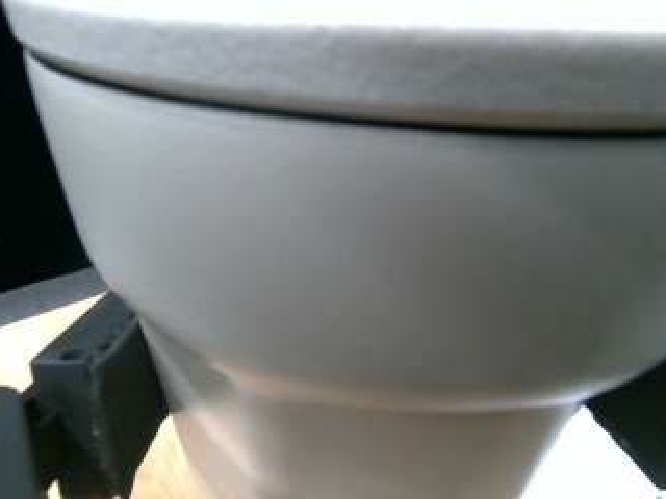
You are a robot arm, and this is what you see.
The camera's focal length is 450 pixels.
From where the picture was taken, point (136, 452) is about 7.6 cm away.
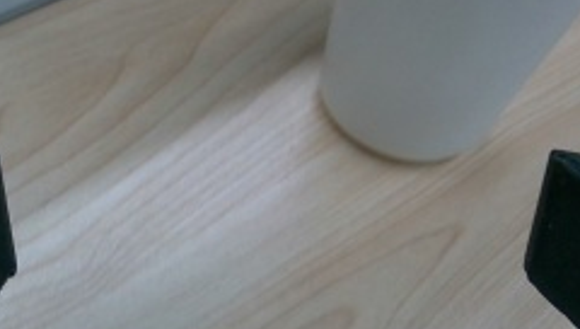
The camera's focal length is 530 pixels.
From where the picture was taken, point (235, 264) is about 16.3 cm away.
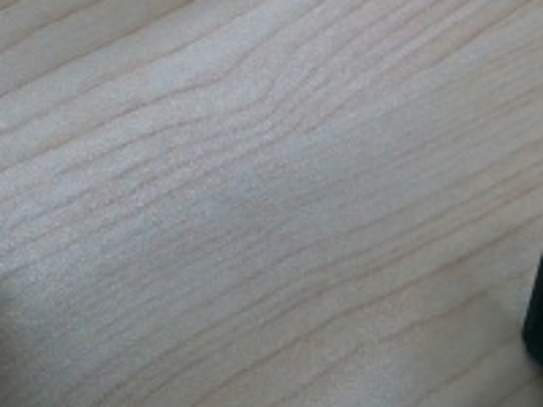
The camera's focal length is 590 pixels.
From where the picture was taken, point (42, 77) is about 11.4 cm away.
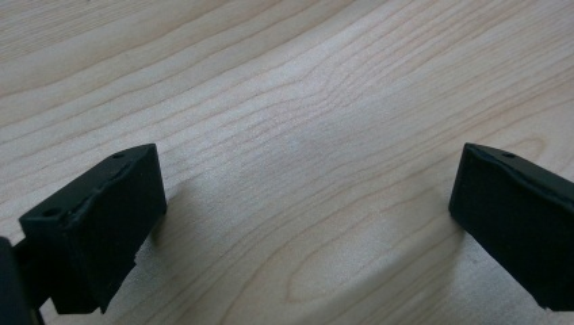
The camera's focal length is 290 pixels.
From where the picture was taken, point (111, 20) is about 12.7 cm away.
